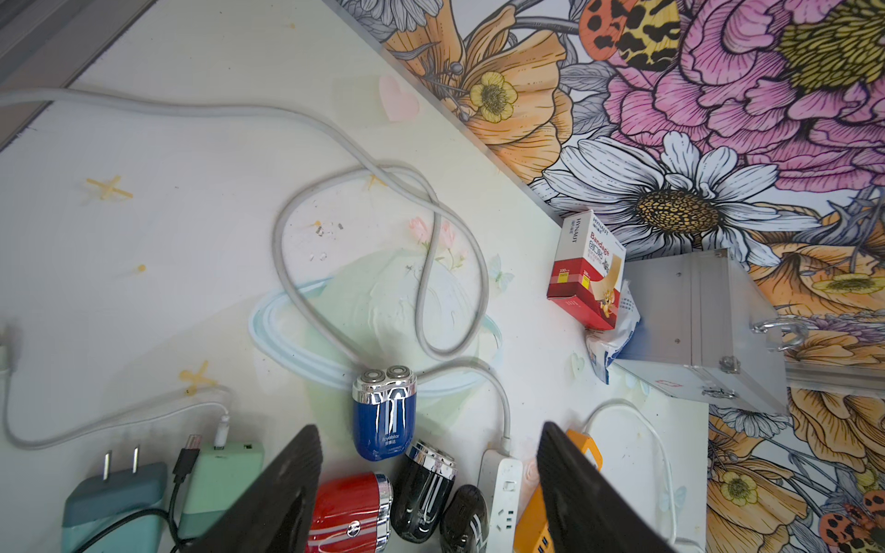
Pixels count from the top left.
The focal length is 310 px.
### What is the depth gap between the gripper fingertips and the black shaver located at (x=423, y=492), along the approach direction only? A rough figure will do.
4 in

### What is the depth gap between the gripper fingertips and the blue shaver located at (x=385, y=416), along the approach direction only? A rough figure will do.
5 in

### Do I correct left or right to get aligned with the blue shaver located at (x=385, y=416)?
left

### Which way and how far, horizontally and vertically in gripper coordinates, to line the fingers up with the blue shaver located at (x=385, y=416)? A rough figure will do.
left 2 in and down 5 in

